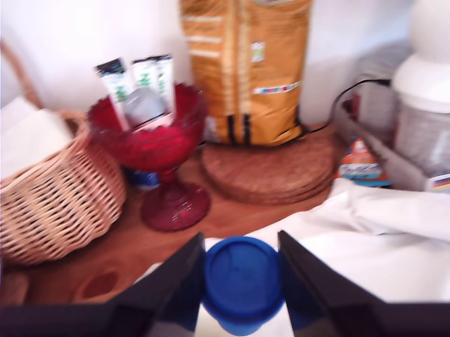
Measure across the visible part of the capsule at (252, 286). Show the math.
True size ≈ 2.8 cm
Opposite edges: (205, 286), (281, 286)
Apparent size = 281 - 205 = 76 px
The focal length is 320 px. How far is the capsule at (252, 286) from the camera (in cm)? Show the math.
Depth = focal length · true size / apparent size = 320 · 2.8 / 76 = 11.8 cm
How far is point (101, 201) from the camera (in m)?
0.415
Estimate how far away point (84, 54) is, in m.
0.480
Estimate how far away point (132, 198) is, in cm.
49.2
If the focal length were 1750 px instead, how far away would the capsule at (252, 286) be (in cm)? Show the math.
Depth = focal length · true size / apparent size = 1750 · 2.8 / 76 = 64.5 cm
